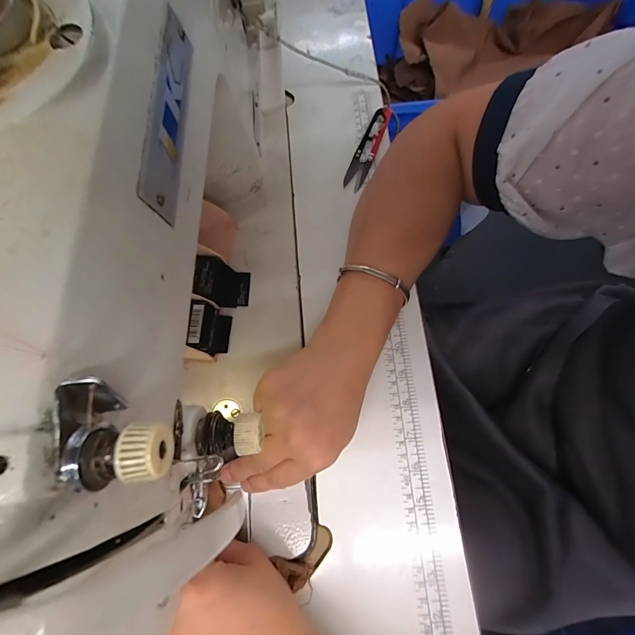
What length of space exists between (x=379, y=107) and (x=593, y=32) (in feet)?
1.628

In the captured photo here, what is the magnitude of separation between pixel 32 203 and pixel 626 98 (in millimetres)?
297

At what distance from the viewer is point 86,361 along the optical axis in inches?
3.86

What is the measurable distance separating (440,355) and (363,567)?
0.804ft

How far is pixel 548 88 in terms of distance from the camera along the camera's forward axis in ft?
0.708

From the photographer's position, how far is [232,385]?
0.300 meters

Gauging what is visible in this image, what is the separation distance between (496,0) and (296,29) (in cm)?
41.0

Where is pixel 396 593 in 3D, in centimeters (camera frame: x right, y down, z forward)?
(5.9, 20.9, 25.1)

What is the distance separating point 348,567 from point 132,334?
0.824 feet

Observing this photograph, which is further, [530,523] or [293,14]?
[293,14]

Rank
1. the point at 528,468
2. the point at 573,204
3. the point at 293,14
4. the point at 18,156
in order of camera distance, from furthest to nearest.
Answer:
the point at 293,14 > the point at 528,468 > the point at 573,204 > the point at 18,156

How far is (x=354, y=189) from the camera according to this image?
1.132 ft

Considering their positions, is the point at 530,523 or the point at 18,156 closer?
the point at 18,156

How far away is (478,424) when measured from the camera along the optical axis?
377 mm

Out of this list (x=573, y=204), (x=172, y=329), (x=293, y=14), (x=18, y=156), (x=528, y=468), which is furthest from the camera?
(x=293, y=14)

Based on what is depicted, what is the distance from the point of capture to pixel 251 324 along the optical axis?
1.036 feet

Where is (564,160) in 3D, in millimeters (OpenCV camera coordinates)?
(168, -107, 226)

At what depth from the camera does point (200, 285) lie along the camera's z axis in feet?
0.973

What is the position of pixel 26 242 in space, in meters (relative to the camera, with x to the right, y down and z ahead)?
(-0.083, -0.021, 0.095)

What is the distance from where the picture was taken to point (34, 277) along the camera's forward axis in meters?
0.093

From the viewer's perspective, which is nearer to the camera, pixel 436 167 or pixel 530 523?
pixel 436 167

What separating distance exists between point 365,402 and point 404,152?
0.224 meters

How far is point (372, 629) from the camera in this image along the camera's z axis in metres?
0.245
